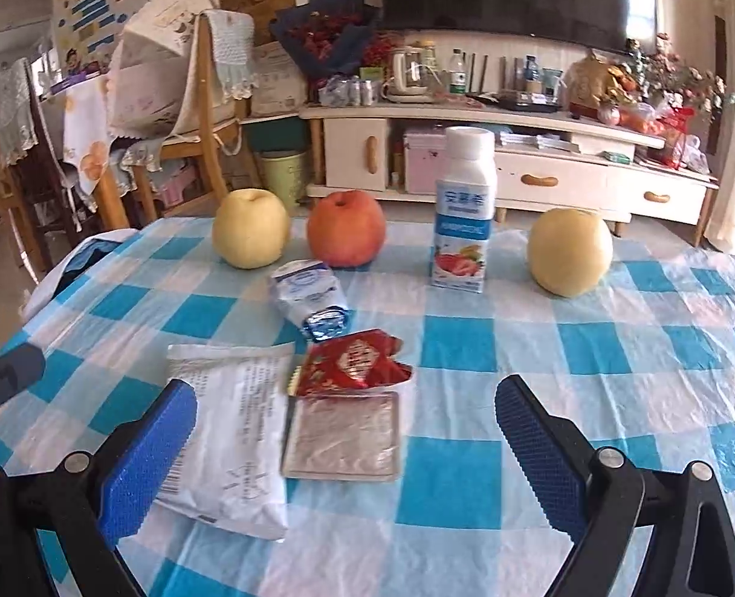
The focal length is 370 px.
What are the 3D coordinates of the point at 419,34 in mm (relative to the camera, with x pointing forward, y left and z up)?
(1259, -232, 1097)

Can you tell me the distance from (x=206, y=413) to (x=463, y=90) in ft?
5.020

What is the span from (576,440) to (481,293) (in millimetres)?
252

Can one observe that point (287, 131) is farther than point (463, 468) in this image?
Yes

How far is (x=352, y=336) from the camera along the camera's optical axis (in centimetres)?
24.5

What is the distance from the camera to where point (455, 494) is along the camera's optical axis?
0.178 m

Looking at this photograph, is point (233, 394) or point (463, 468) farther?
point (233, 394)

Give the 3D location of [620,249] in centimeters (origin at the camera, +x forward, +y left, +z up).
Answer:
(36.4, -30.1, 5.3)

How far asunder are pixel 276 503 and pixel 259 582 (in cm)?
4.6

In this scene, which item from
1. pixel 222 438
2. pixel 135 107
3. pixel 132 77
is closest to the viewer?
pixel 222 438

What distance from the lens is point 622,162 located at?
1117 mm

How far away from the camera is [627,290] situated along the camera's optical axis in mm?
305

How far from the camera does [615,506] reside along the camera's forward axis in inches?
2.04

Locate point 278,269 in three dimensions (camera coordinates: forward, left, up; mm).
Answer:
(332, 81, 26)

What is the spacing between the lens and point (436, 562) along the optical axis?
0.482ft

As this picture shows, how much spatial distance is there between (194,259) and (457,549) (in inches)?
15.11

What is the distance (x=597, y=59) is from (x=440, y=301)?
1.589 meters

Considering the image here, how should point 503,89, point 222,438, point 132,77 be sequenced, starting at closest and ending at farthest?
point 222,438 → point 132,77 → point 503,89

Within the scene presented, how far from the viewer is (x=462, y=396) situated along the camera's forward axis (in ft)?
0.765

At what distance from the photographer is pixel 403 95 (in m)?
1.241

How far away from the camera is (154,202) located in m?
1.487

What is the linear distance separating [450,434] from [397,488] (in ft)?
0.155

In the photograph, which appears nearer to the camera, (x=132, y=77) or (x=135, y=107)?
(x=132, y=77)
